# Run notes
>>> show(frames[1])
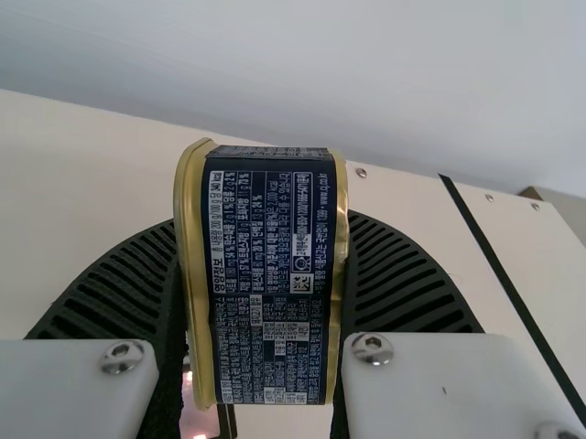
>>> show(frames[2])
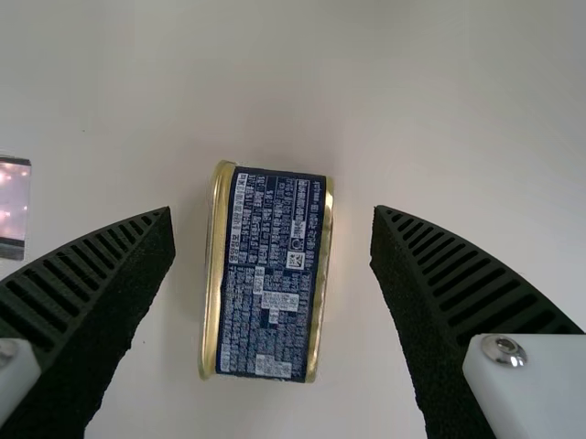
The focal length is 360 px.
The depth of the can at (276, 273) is 14.8 cm.
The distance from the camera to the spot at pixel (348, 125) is 19.1 cm.
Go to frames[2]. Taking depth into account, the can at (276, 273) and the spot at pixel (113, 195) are 11.4 cm apart.
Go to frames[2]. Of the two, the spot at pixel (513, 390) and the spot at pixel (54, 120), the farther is the spot at pixel (54, 120).
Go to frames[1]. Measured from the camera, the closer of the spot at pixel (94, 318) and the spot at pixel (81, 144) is the spot at pixel (94, 318).
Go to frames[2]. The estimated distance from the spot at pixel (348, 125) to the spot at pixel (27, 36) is 18.5 cm.
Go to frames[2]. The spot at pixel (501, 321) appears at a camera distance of 8.0 cm.
